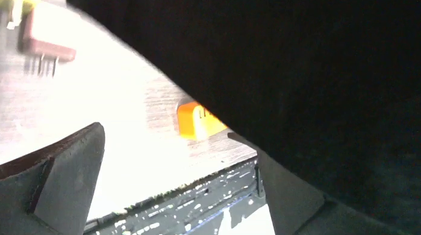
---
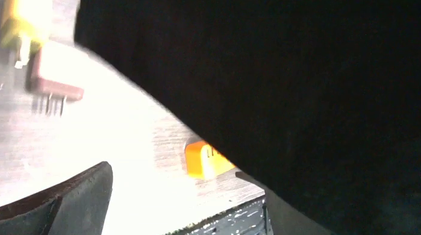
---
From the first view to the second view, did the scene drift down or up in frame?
Down
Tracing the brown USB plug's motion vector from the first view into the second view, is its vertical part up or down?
Down
